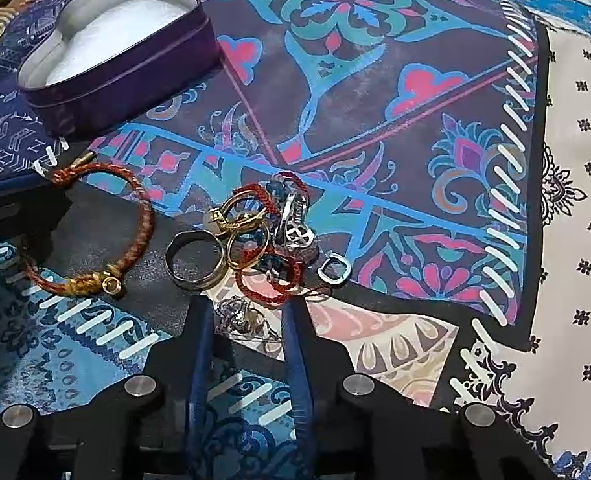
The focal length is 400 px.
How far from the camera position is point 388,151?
158 millimetres

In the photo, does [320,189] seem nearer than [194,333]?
No

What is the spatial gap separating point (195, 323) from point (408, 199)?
0.308ft

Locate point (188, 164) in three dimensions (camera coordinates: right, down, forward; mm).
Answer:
(-44, -31, 158)

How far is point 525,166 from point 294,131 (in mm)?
103

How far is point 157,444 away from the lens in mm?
63

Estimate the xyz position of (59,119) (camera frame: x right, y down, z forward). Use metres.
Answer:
(-0.111, -0.057, 0.160)

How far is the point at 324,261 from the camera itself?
0.446 feet

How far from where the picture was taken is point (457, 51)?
16.0 cm

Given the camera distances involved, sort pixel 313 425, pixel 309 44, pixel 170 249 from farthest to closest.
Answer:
pixel 309 44 → pixel 170 249 → pixel 313 425

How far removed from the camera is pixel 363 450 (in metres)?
0.067

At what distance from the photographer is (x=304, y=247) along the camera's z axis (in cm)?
13.5

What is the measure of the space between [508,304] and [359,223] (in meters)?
0.062

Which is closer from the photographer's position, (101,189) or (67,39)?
(101,189)

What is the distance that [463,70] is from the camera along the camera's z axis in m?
0.158

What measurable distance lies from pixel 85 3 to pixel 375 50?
170 millimetres

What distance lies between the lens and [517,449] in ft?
0.201
